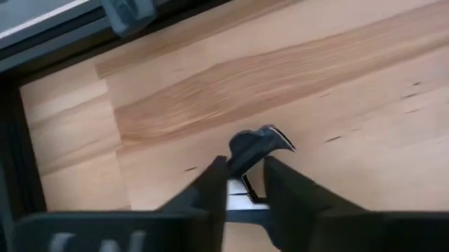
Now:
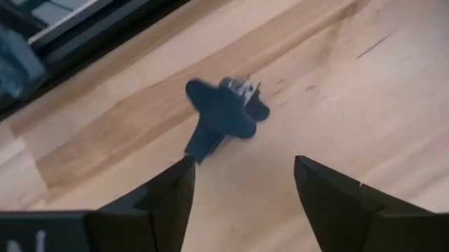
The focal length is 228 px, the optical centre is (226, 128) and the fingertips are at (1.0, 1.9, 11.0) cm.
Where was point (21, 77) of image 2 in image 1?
[130, 12]
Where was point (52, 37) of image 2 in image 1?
out of view
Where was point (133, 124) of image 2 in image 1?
[226, 94]
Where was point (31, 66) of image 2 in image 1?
[142, 3]
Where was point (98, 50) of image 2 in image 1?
[209, 0]
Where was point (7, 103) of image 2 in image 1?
[104, 38]
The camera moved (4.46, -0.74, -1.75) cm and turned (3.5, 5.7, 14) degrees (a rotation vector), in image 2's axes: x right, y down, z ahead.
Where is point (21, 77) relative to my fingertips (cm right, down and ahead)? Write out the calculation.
In image 1: (130, 12)
Lens distortion: small
Without the rotation = (130, 12) rotated by (-3.5, -5.7, -14) degrees = (80, 53)
Shift in x = 80 - 21 = 59 px
Pixels from centre = 80 - 226 = -146 px
Depth = (focal length * move right - pixels from centre * move ahead) / shift = (228 * 4.46 - (-146) * (-1.75)) / 59 = (1016.88 - 255.5) / 59 = 761.38 / 59 = 12.9 cm
Right of the camera: about -11.8 cm
Down from the camera: about -2.9 cm
Offset = (right, down, depth) - fingertips = (-11.8, -2.9, 12.9) - (1.0, 1.9, 11.0) = (-12.8, -4.8, 1.9) cm
If I closed now, would that point be between the fingertips? no
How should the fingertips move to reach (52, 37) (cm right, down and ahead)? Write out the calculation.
In image 1: out of view, so can't triangulate
Depth by eye: about 13.9 cm
Right of the camera = (x - centre x) * depth / focal length = (52 - 226) * 13.9 / 228 = -10.6 cm
Down from the camera = (y - centre y) * depth / focal length = (37 - 128) * 13.9 / 228 = -5.5 cm
Offset = (right, down, depth) - fingertips = (-10.6, -5.5, 13.9) - (1.0, 1.9, 11.0) = (-11.6, -7.4, 2.9) cm
If I closed now, would that point be between the fingertips? no
